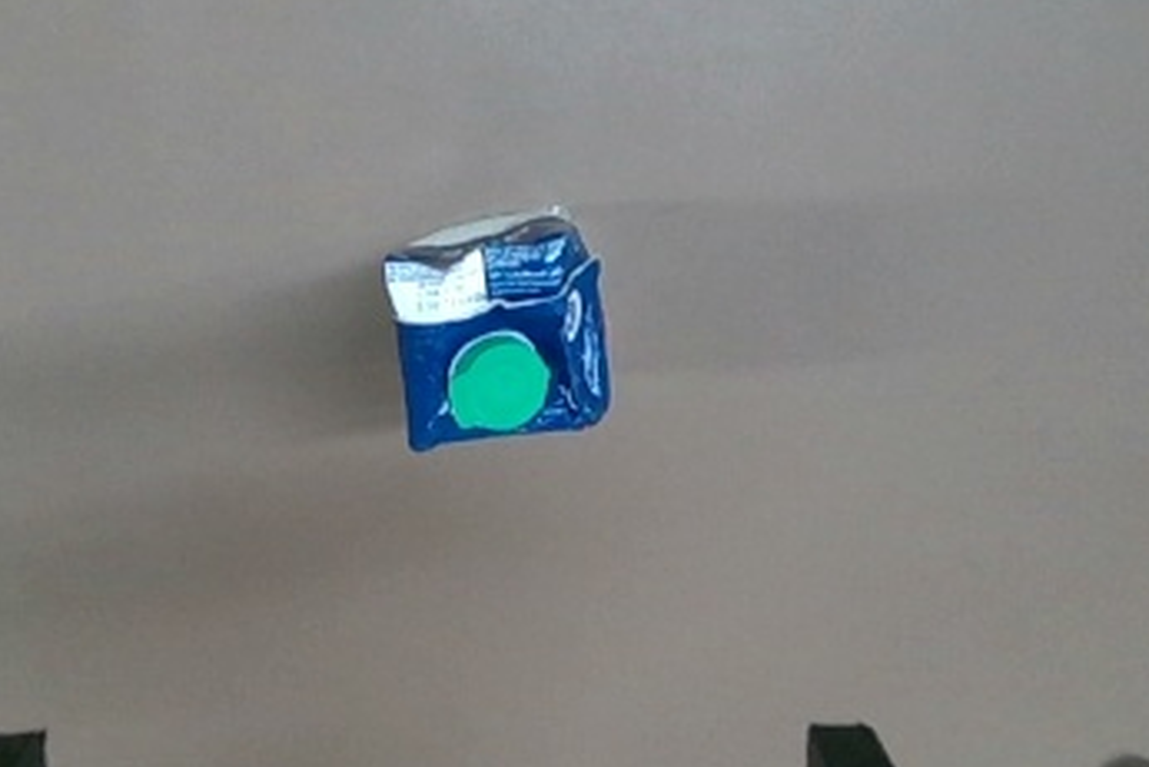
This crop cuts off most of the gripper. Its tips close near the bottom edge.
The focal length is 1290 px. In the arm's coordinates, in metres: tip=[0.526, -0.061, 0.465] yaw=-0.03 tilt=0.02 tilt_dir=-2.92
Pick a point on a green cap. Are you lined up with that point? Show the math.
Green cap: pixel (496, 383)
Going straight down, the gripper lands at: (487, 366)
Gap right in the picture ≈ 0.002 m
Gap up in the picture ≈ -0.006 m
Picture right, in the arm's axes = (cos(yaw), sin(yaw)) = (cos(-0.03), sin(-0.03)) = (1.000, -0.030)
Picture up, in the arm's axes = (-sin(yaw), cos(yaw)) = (0.030, 1.000)
Move = gap right × picture right + gap up × picture up = 0.002 × (1.000, -0.030) + (-0.006) × (0.030, 1.000) = (0.002, -0.006) m
Target = tip + move = (0.526, -0.061) + (0.002, -0.006) = (0.528, -0.067) m
Distance to move = √(0.002² + (-0.006)²) = 0.006 m
Lined up (within 0.02 m)? 0.006 < 0.02, so yes
